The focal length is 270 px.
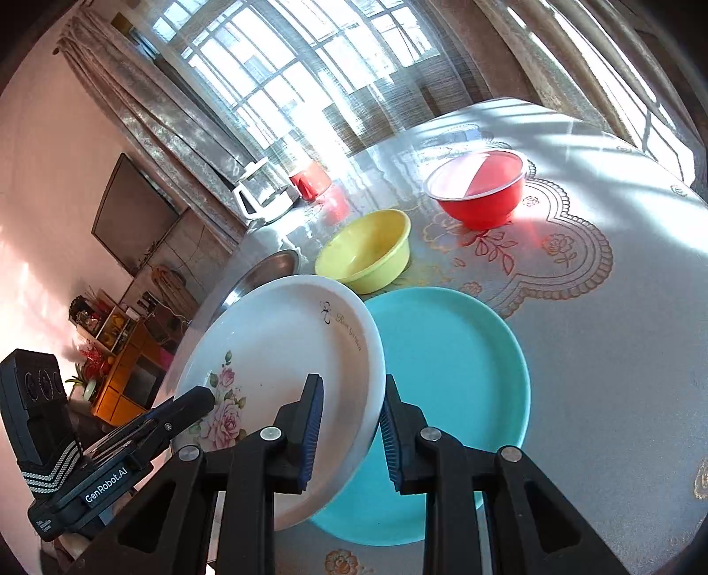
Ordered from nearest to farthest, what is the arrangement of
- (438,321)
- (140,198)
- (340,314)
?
(340,314) < (438,321) < (140,198)

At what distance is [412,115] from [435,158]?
0.62m

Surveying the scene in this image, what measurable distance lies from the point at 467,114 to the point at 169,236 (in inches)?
70.49

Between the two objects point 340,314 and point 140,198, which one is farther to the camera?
point 140,198

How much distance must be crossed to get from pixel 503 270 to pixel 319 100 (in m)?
1.12

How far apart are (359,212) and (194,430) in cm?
40.6

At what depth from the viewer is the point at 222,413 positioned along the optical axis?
0.15 metres

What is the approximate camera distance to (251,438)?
0.249 ft

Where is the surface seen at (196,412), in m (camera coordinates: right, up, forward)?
(-0.095, -0.065, 0.142)

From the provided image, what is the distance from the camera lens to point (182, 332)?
1.94 meters

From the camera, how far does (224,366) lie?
173 millimetres

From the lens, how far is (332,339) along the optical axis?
5.90 inches

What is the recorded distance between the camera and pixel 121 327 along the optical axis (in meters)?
2.27

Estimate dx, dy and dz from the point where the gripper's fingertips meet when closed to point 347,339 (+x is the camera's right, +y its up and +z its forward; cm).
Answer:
(-0.1, 2.0, 1.4)

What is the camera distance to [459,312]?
205 millimetres

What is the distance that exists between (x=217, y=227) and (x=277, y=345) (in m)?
1.37

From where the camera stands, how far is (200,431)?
0.487 feet

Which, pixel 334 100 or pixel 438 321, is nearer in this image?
pixel 438 321

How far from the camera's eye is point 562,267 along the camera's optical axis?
171 mm

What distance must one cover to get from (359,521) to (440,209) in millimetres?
340

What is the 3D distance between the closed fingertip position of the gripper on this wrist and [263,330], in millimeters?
76

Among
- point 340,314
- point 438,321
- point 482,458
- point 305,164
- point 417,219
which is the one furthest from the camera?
point 305,164

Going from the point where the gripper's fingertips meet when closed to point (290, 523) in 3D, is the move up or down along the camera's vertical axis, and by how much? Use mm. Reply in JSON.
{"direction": "down", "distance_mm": 50}

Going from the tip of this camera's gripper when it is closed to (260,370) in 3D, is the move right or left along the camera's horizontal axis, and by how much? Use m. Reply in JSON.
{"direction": "left", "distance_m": 0.056}

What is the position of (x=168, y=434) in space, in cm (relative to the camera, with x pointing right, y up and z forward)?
(-10.5, -7.4, 12.2)

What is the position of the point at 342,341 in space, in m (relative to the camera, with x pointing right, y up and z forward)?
(-0.003, -0.017, 0.145)

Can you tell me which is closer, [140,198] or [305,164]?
[305,164]
